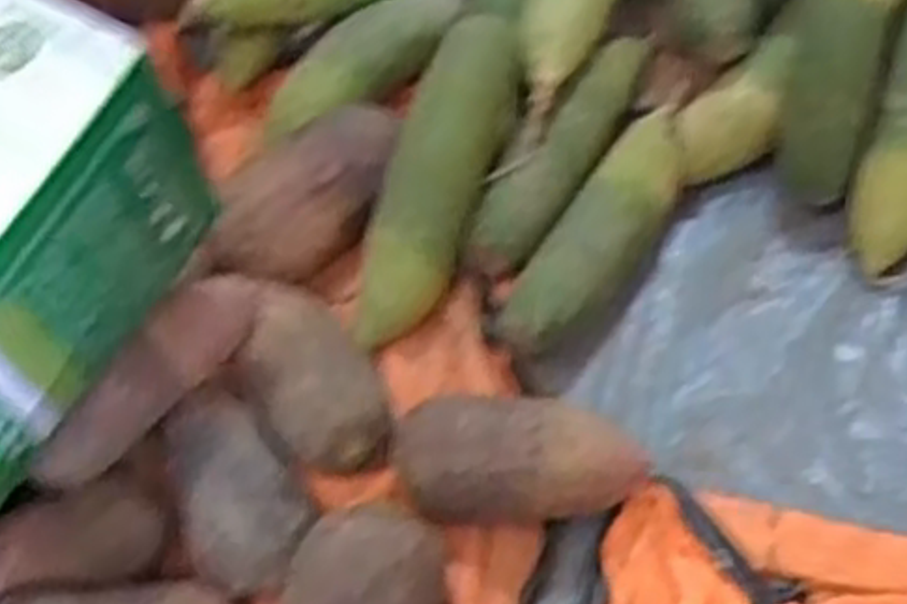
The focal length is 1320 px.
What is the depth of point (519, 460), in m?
0.719
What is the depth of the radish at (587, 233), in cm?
83.0
